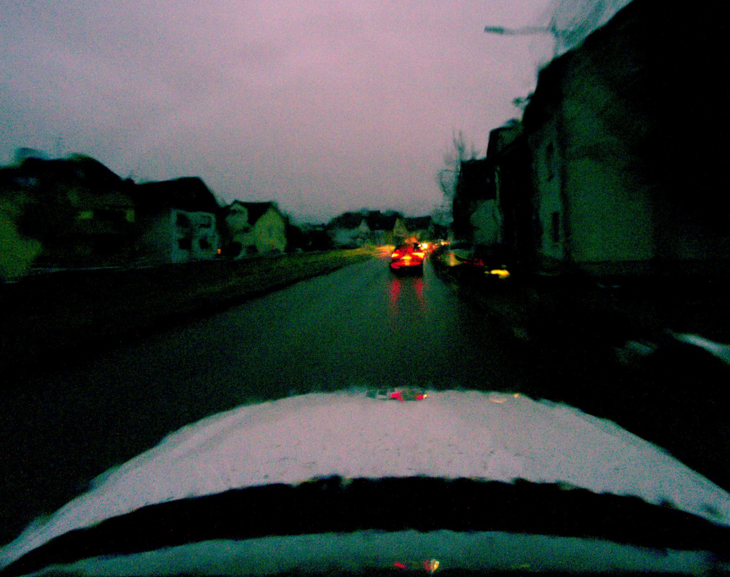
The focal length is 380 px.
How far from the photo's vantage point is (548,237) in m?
17.0

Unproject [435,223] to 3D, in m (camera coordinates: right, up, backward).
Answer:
(8.07, 7.26, -42.93)

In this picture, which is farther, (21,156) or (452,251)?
(21,156)

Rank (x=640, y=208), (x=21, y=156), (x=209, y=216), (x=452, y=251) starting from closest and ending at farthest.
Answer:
(x=640, y=208)
(x=452, y=251)
(x=21, y=156)
(x=209, y=216)

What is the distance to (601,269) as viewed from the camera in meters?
12.1

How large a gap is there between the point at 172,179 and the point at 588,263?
4725 cm

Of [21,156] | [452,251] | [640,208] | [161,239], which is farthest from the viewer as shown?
[161,239]

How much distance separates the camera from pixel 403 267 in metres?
20.0

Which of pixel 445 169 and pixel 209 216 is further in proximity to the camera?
pixel 209 216

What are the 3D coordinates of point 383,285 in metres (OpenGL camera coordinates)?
(0.72, 0.13, -14.31)

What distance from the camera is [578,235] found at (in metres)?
12.2

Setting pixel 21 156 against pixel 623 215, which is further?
pixel 21 156

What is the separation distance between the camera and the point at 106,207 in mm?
35242

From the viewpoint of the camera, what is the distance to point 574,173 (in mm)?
11950

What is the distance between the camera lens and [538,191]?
17891 millimetres

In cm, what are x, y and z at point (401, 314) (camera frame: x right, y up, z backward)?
(82, -55, -857)

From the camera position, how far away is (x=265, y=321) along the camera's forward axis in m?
7.96

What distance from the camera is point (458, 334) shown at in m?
6.59

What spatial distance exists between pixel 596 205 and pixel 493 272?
13.3 feet

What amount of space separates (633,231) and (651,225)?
54cm

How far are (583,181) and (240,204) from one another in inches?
2143

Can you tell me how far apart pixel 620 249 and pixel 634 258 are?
489 mm

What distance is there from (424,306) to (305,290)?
213 inches
